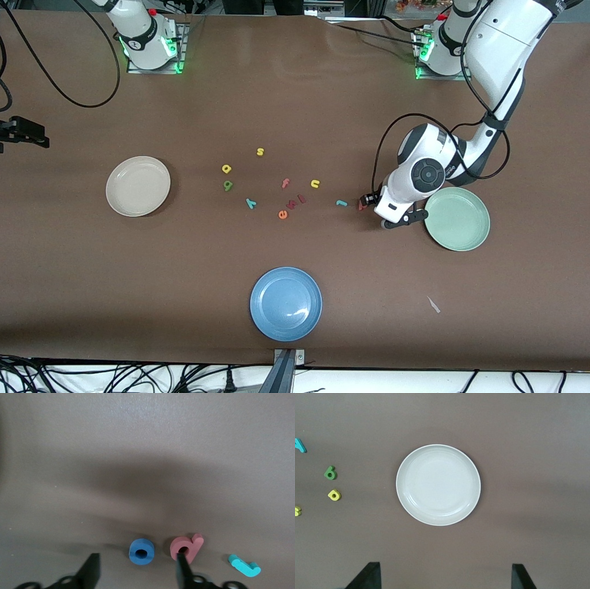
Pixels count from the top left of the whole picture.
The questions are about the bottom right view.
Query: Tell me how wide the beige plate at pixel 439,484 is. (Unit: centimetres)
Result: 20.1
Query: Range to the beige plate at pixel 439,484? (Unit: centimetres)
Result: 54.0
